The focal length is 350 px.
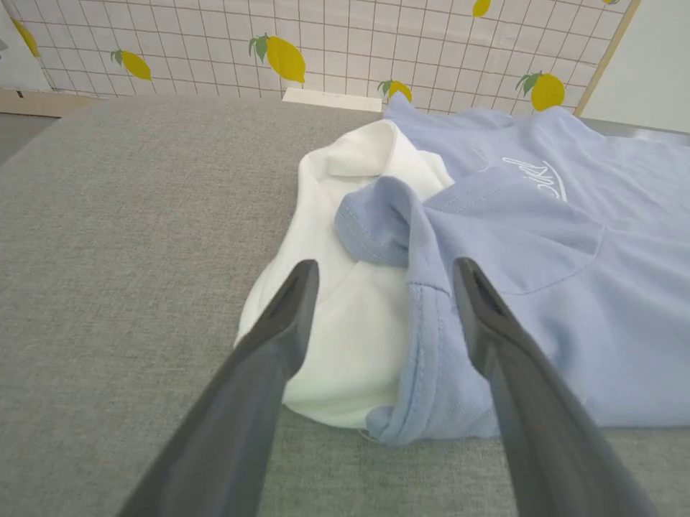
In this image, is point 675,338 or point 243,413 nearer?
point 243,413

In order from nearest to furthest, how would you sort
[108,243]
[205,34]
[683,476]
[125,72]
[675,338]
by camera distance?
[683,476] → [675,338] → [108,243] → [205,34] → [125,72]

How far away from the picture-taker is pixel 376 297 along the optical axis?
0.171 meters

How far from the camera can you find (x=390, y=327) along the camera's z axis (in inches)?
6.27

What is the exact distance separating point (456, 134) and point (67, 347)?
0.294m

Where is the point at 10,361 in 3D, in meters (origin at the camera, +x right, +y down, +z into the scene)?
(-0.148, 0.046, 0.160)

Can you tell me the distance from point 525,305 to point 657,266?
108 mm

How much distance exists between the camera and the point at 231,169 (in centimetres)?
25.2

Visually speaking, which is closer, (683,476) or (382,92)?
(683,476)

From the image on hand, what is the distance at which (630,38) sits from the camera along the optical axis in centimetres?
76.4

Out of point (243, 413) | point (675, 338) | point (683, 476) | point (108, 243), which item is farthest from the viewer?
point (108, 243)

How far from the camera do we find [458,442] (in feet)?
0.460

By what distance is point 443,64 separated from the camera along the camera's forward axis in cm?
72.7

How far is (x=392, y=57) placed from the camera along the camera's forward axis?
2.394 feet

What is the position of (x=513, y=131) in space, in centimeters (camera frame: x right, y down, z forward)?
(15.7, -11.9, 31.0)

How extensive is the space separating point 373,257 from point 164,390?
111 millimetres

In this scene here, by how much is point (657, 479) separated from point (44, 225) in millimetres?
339

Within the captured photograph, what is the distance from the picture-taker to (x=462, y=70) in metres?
0.732

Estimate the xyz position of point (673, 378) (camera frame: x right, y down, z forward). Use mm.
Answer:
(160, 59, 155)

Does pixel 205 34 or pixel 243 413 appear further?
pixel 205 34

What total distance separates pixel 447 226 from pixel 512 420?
0.380ft

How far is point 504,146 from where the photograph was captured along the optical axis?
291 mm

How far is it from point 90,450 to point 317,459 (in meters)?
0.086
